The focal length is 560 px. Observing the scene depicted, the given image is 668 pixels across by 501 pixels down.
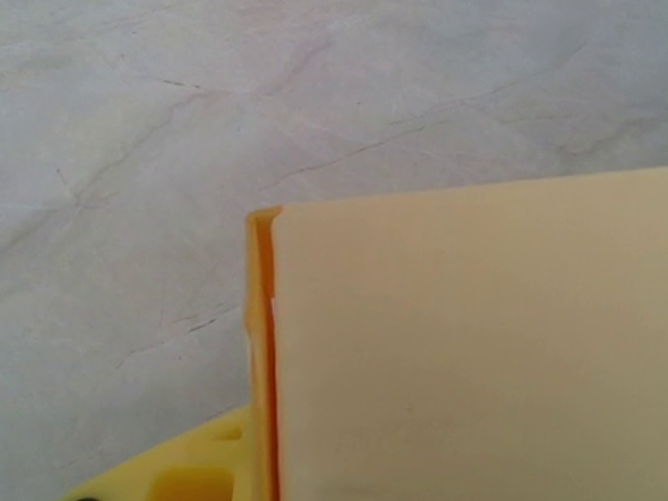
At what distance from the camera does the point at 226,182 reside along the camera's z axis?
195 millimetres

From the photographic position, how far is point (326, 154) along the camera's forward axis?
0.201 metres

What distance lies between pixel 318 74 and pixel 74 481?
16.9 centimetres

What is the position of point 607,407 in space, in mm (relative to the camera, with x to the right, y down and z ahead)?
(22, 13, 47)

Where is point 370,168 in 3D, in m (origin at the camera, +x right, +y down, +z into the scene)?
(0.013, -0.029, 0.196)

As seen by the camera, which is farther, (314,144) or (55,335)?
(314,144)

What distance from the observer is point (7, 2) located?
270 mm

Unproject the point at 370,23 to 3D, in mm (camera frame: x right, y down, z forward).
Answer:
(16, -101, 243)

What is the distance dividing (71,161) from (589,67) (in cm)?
20.4

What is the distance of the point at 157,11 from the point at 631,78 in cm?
20.8

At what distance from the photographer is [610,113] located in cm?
20.6

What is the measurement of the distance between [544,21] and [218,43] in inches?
5.54

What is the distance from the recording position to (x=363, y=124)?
0.208 m

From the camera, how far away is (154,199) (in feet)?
0.632

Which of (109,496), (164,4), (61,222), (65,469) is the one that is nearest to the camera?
(109,496)

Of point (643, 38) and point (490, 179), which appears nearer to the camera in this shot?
point (490, 179)

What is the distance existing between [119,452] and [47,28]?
0.211 meters

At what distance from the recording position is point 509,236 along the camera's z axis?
0.180 ft

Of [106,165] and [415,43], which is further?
[415,43]

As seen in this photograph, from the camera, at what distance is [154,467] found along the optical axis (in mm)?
69

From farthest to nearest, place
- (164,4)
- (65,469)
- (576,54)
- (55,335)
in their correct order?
(164,4) > (576,54) > (55,335) > (65,469)

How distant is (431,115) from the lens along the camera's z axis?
8.24 inches
